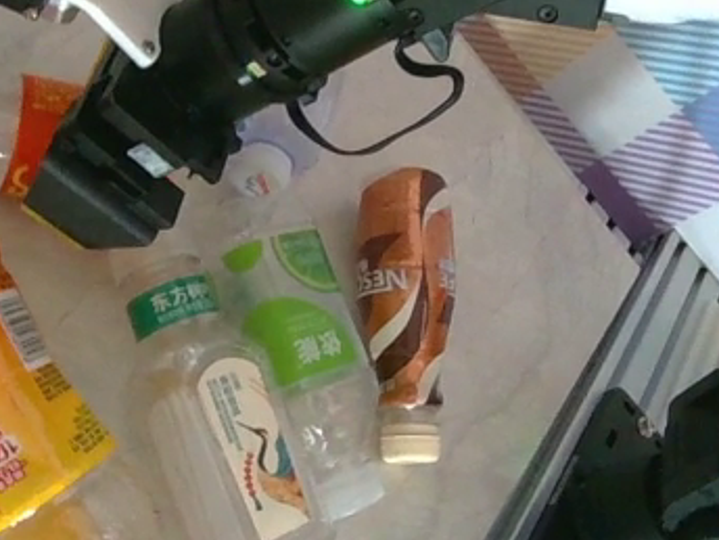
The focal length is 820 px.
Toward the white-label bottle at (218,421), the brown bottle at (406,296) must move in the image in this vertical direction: down.
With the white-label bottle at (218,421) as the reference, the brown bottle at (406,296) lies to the right in the picture.
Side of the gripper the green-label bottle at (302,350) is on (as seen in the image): left
